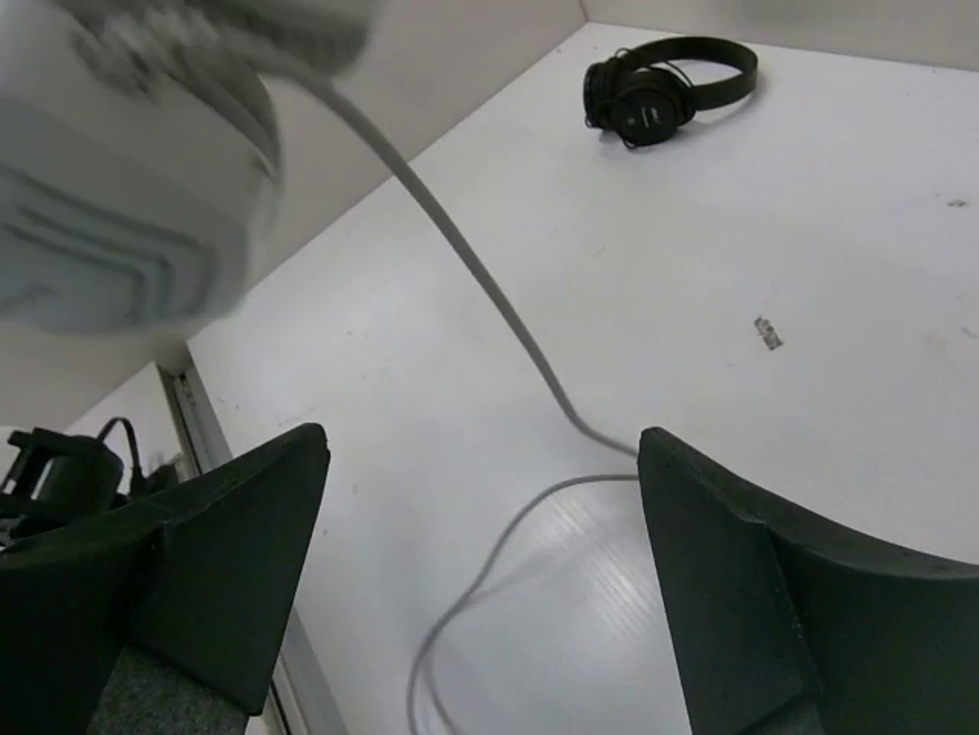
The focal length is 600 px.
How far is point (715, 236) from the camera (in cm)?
50.2
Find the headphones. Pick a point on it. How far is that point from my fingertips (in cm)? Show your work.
Where the fingertips would meet: pixel (479, 440), depth ≈ 14.9 cm
Headphones: pixel (640, 100), depth ≈ 57.9 cm
Forward = object depth − fingertip depth = 57.9 − 14.9 = 43.0 cm
Right of the fingertips ≈ 13.9 cm
Down from the fingertips ≈ -27.4 cm
Distance = √(forward² + right² + down²) = √(43.0² + 13.9² + (-27.4)²) = 52.8 cm
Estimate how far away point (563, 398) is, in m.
0.462
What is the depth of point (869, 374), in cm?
37.9
